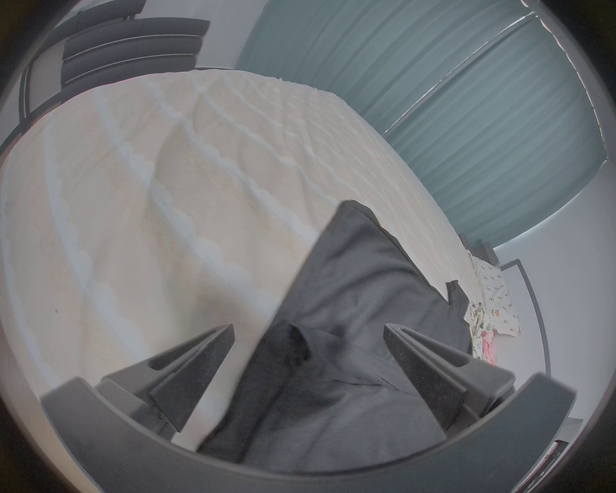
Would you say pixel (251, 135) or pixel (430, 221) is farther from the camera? pixel (430, 221)
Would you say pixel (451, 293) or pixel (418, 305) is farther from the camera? pixel (451, 293)
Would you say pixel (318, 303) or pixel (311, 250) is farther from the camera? pixel (311, 250)
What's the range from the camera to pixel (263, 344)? 0.099 meters
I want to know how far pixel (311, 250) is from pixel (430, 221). 0.621 meters
